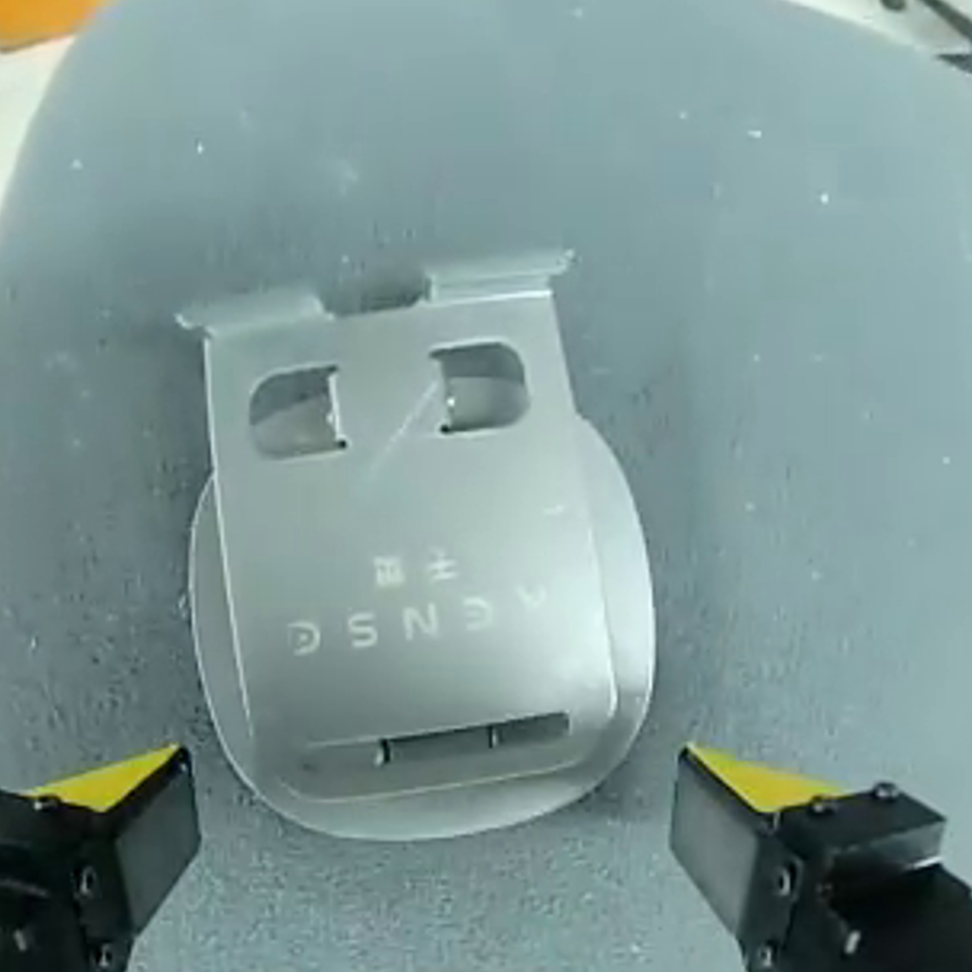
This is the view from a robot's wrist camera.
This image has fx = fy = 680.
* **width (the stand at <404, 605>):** 3 inches
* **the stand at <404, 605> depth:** 4 inches
